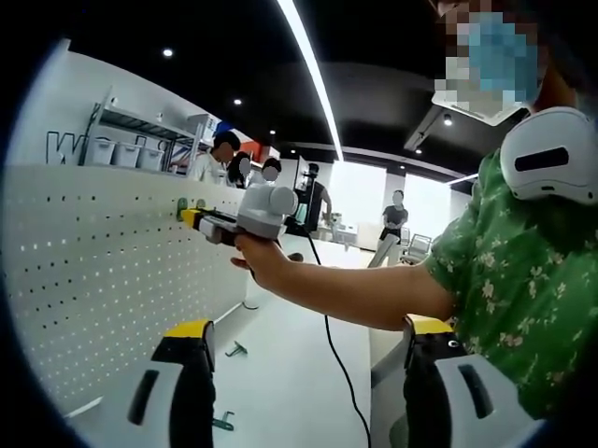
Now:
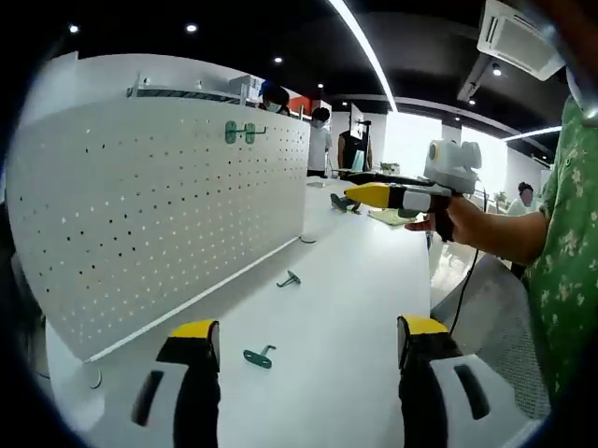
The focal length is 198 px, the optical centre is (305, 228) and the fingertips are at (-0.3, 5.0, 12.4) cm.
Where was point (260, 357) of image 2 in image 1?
[222, 422]
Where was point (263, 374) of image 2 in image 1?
[228, 436]
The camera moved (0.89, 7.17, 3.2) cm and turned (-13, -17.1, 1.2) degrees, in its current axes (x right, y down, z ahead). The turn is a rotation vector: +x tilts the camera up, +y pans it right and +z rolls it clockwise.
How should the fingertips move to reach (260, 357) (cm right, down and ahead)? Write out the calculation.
Same point in image 1: (222, 422)
Lens distortion: too large to triangulate
Depth by eye ≈ 22.8 cm
Right of the camera ≈ -6.3 cm
Down from the camera ≈ 17.8 cm
Offset = (right, down, depth) − fingertips = (-6.3, 17.8, 22.8) − (-0.3, 5.0, 12.4) = (-6.0, 12.8, 10.4) cm
Between the fingers? no
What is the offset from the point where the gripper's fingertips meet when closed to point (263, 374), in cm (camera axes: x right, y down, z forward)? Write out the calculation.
Same point in image 1: (228, 436)
Lens distortion: too large to triangulate
Depth by eye ≈ 21.7 cm
Right of the camera ≈ -6.0 cm
Down from the camera ≈ 20.5 cm
Offset = (right, down, depth) − fingertips = (-6.0, 20.5, 21.7) − (-0.3, 5.0, 12.4) = (-5.7, 15.5, 9.3) cm
Between the fingers? no
